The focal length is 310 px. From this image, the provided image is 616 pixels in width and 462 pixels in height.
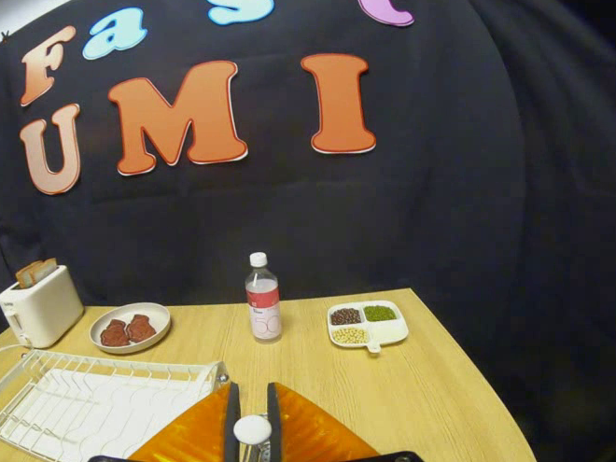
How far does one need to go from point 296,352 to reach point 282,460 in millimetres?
449

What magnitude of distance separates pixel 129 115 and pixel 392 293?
80.9 cm

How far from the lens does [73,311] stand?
1.835 ft

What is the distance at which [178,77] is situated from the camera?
605mm

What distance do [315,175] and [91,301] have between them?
0.801 meters

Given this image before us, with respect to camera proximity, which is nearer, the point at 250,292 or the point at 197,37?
the point at 250,292

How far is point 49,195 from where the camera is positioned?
67.3 centimetres

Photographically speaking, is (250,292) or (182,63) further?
(182,63)

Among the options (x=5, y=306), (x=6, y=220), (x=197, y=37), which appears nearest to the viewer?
(x=5, y=306)

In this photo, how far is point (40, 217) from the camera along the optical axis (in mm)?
692

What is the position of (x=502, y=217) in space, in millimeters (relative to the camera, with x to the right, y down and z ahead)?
(520, -57, 692)

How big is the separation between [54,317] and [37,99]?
0.774 meters

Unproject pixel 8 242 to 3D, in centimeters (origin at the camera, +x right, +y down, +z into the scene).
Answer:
(-100.1, 0.7, 66.8)

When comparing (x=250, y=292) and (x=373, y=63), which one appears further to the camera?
(x=373, y=63)

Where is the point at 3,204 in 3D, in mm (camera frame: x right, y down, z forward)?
(-998, -145, 639)

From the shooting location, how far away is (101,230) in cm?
70.6

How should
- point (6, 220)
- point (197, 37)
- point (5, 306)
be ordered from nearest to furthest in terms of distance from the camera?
1. point (5, 306)
2. point (197, 37)
3. point (6, 220)

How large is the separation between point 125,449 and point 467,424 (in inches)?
17.85

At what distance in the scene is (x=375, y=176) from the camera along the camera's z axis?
680 mm

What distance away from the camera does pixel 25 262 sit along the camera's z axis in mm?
709

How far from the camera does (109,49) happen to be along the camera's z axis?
1.848 feet

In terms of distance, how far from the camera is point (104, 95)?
1.979 feet

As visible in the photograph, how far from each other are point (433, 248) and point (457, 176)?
211mm
